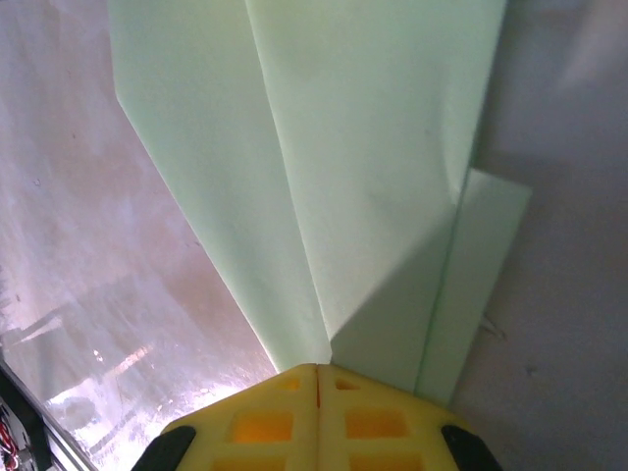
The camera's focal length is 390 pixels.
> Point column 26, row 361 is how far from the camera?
Around 0.261 meters.
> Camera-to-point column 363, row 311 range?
The camera is 0.080 meters from point column 363, row 311.
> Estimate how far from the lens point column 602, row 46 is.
Point column 602, row 46 sits about 0.048 meters away.
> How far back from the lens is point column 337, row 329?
About 0.086 meters from the camera.
